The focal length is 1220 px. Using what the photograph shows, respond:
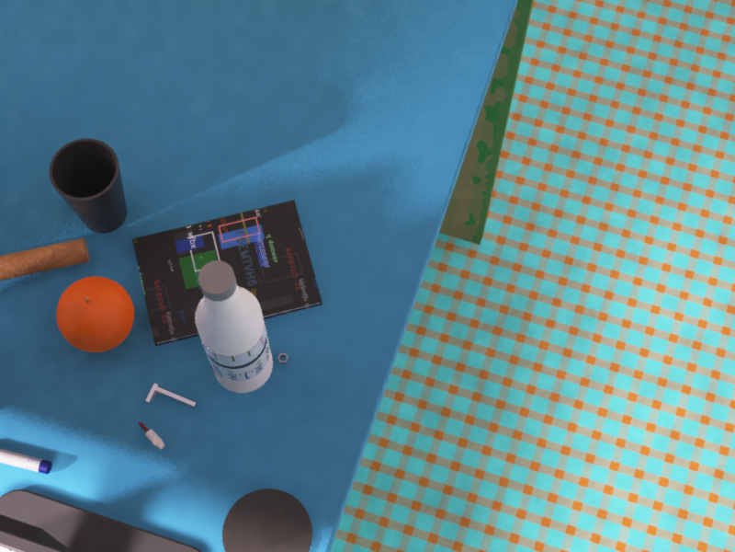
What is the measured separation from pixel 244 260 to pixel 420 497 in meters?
0.895

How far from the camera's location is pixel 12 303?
4.087ft

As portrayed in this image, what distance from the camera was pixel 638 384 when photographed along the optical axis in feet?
6.914

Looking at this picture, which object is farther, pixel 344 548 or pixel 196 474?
pixel 344 548

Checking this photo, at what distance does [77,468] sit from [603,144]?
1.388 metres

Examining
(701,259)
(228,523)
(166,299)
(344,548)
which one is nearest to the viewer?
(228,523)

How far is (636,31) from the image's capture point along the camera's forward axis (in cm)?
237.8

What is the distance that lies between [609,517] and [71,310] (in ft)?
3.778

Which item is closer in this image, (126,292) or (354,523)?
(126,292)

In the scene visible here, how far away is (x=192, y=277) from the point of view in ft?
4.089

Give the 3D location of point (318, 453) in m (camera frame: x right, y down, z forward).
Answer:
(-0.048, 0.172, 1.187)

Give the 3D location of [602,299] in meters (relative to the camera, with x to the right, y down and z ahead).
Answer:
(0.418, 0.042, 2.167)

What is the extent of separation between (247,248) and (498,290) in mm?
984

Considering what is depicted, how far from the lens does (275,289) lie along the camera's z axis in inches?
48.88

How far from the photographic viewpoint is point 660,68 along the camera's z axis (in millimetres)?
2346

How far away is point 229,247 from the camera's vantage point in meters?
1.259

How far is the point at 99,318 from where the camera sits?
117.0 cm
